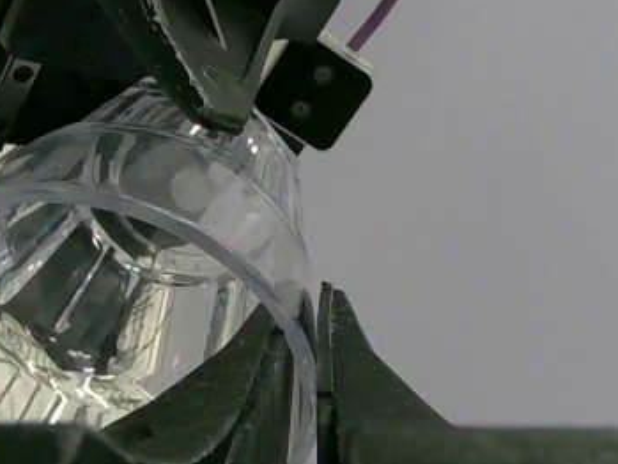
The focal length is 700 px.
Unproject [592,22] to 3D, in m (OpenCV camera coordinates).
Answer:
(0.253, -0.187, 0.607)

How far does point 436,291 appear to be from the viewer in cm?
63.4

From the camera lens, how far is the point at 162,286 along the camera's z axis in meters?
0.19

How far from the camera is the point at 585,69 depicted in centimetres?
60.3

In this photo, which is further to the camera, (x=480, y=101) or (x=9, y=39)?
(x=480, y=101)

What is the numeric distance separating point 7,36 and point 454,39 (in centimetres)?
54.8

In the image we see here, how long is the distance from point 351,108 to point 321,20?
0.06m

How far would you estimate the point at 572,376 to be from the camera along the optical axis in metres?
0.56

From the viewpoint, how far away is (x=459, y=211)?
0.64 m

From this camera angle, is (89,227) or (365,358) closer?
(365,358)

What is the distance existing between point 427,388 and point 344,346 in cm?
53.6

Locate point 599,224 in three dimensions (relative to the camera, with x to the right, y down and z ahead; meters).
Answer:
(0.241, -0.007, 0.570)

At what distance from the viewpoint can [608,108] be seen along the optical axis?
1.919 feet

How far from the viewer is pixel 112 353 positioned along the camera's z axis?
178 mm

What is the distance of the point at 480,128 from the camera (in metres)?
0.64

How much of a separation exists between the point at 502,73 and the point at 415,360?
0.912 ft

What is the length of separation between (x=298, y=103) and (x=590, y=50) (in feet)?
1.34

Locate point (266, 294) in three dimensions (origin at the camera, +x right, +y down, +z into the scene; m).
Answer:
(-0.008, 0.011, 0.127)

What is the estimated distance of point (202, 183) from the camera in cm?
14.5

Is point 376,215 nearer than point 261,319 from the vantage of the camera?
No

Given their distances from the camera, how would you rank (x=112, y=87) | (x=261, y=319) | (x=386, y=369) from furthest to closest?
(x=112, y=87), (x=261, y=319), (x=386, y=369)

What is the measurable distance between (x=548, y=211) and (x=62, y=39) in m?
0.48

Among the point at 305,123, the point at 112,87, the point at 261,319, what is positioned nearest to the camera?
the point at 261,319
